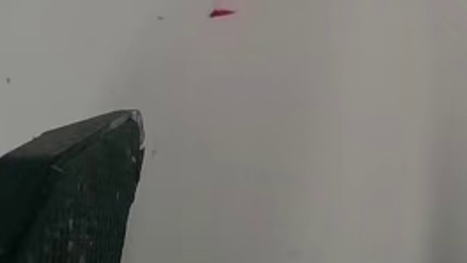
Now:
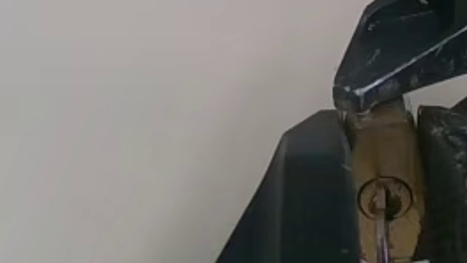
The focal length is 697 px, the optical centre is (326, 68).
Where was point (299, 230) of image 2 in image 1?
on the gripper
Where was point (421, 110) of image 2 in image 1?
on the gripper
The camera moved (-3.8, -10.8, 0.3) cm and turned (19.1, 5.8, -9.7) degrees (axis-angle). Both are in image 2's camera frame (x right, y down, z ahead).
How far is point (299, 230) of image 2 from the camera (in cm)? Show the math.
In image 1: it moves with the camera, so can't triangulate
Depth by eye ≈ 6.9 cm
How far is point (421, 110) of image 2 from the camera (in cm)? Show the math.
In image 1: it moves with the camera, so can't triangulate
Depth by eye ≈ 9.6 cm
